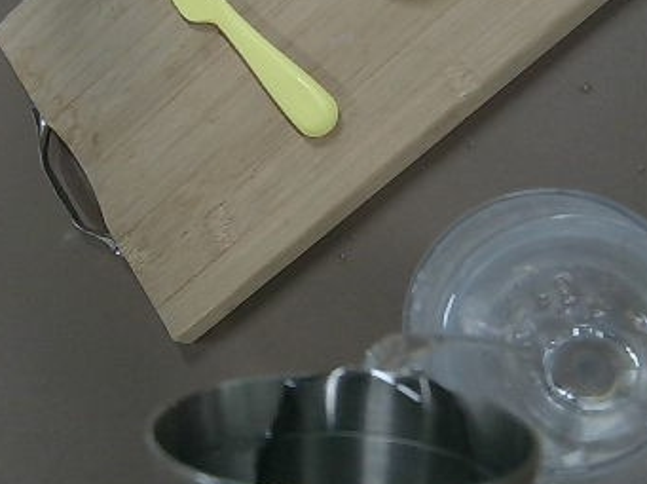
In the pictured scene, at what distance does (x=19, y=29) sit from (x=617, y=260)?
1.378 feet

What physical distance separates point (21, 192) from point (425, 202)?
24.3 cm

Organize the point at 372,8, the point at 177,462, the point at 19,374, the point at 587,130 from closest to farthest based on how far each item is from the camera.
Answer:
the point at 177,462 < the point at 587,130 < the point at 372,8 < the point at 19,374

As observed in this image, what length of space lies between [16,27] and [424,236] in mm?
283

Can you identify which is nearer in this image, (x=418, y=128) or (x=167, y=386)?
(x=418, y=128)

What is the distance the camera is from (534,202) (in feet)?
0.661

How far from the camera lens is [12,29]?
51.6cm

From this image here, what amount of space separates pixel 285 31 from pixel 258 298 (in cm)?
13.6

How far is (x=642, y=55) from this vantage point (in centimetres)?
39.6

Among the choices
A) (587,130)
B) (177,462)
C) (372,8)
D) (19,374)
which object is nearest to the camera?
(177,462)

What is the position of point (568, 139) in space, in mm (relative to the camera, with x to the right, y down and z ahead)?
(108, -46, 400)

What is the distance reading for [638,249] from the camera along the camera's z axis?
7.78 inches

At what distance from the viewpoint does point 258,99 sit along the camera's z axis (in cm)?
44.2

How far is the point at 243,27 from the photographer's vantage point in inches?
17.61

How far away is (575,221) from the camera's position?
0.200 m

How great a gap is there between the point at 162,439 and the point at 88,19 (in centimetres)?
33.0

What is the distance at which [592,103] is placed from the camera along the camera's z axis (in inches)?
15.73

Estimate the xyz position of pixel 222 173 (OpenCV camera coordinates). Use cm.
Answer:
(-5.1, -3.5, 44.2)

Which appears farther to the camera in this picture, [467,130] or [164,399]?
[164,399]

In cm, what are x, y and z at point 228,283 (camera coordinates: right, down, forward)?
(-4.6, 2.0, 43.0)

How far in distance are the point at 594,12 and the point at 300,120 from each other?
5.59 inches

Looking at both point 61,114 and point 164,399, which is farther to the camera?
point 61,114

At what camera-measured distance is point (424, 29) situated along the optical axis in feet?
1.370
